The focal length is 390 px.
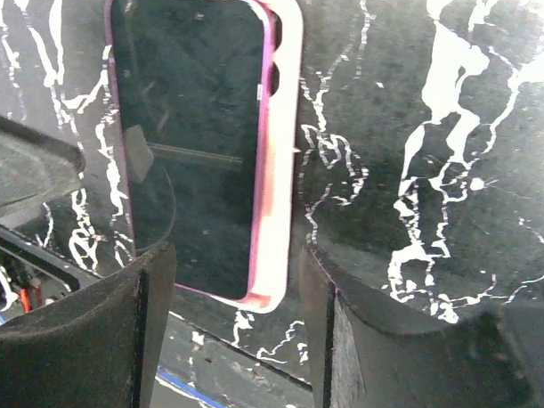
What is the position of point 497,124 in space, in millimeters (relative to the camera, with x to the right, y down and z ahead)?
(77, -27, 134)

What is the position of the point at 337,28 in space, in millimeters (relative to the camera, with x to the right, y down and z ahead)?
(24, -65, 143)

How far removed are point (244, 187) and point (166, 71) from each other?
6.0cm

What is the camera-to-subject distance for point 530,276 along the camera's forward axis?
0.150 meters

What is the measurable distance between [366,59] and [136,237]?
0.153 m

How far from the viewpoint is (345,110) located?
0.154m

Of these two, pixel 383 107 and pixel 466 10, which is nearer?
pixel 466 10

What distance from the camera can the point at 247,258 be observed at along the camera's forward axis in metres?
0.191

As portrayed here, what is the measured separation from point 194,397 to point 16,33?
0.889ft

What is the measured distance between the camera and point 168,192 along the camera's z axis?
0.192m

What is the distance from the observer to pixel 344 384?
2.83 inches

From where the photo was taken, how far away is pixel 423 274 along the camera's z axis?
168 millimetres

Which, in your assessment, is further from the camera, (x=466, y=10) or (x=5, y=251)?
(x=5, y=251)

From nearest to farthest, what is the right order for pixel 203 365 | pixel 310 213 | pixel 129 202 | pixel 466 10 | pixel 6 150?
1. pixel 466 10
2. pixel 6 150
3. pixel 310 213
4. pixel 129 202
5. pixel 203 365

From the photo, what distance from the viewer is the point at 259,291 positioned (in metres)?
0.205

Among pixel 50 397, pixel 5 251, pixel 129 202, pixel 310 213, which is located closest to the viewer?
pixel 50 397

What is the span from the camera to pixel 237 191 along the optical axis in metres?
0.175

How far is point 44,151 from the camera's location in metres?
0.154

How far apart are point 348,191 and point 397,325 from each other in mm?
101

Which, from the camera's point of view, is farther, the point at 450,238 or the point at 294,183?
the point at 294,183

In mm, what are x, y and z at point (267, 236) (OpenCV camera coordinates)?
(-2, 16, 190)

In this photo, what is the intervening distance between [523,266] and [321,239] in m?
0.080

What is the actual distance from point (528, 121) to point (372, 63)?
5.5 cm
